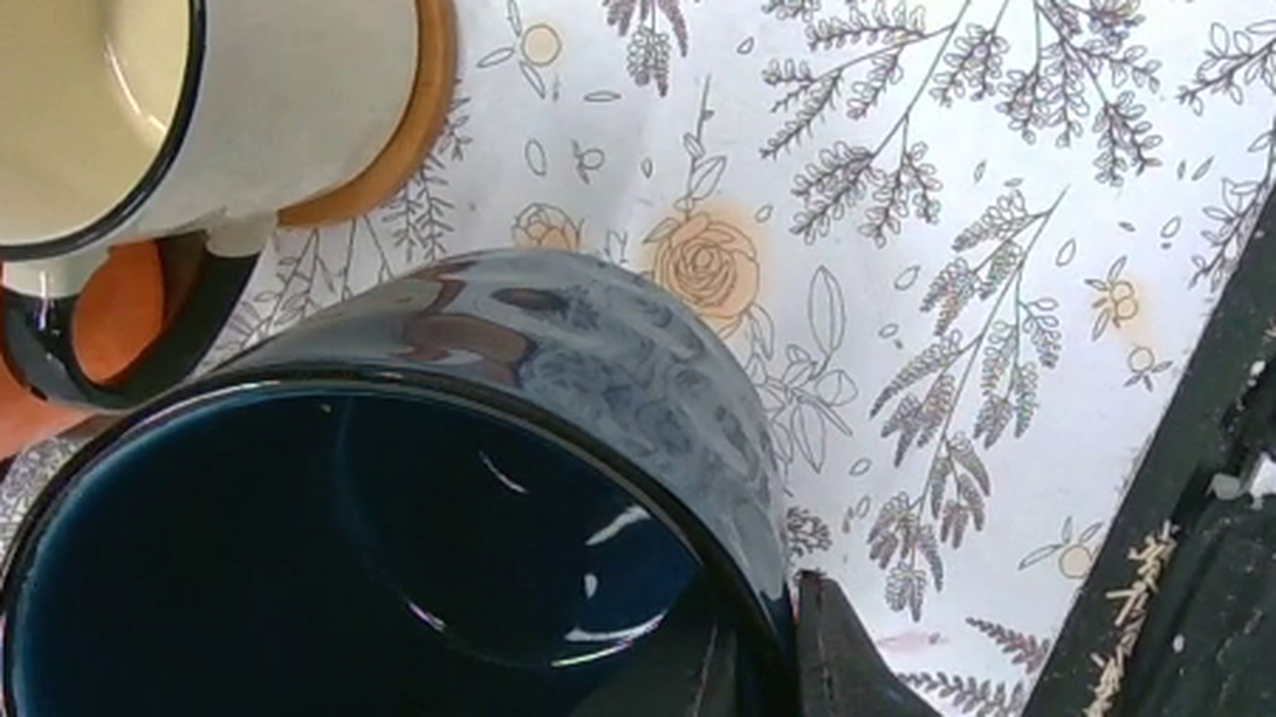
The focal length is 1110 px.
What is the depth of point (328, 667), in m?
0.164
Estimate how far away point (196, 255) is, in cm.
28.0
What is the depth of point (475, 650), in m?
0.181
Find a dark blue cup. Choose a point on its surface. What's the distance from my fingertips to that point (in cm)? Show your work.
Where the fingertips would meet: pixel (772, 596), depth ≈ 14.9 cm
Dark blue cup: pixel (357, 563), depth ≈ 17.4 cm
Forward = object depth - fingertip depth = 17.4 - 14.9 = 2.5 cm
Right of the fingertips ≈ -6.6 cm
Down from the fingertips ≈ -0.2 cm
Distance = √(forward² + right² + down²) = √(2.5² + (-6.6)² + (-0.2)²) = 7.1 cm
